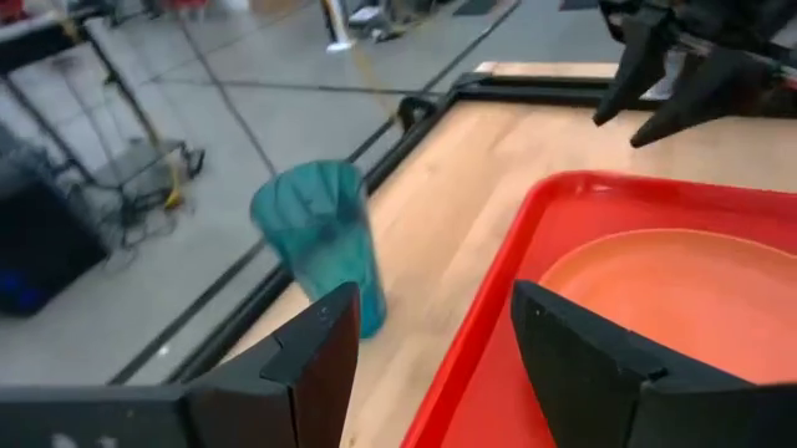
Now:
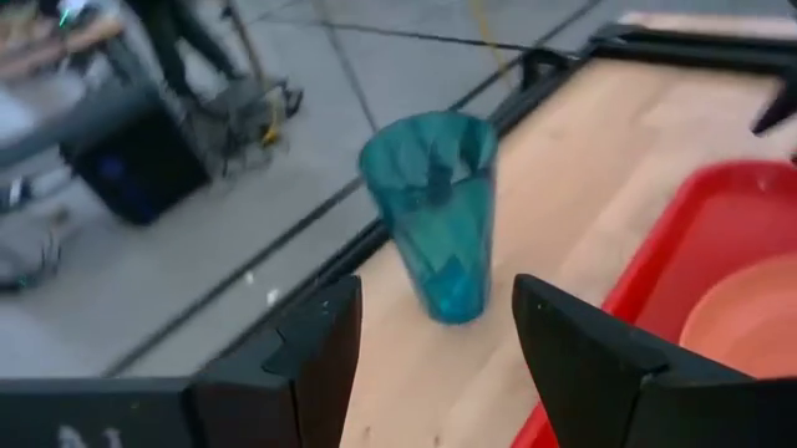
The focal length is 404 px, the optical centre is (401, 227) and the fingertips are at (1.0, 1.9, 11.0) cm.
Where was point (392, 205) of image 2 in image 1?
[287, 246]
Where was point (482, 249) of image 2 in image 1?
[369, 274]
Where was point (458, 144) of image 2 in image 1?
[337, 186]
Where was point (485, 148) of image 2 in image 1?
[351, 188]
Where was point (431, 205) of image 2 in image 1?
[322, 242]
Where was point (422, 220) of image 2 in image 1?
[316, 256]
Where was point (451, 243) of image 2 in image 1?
[344, 272]
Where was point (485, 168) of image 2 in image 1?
[354, 204]
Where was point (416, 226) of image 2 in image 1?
[311, 262]
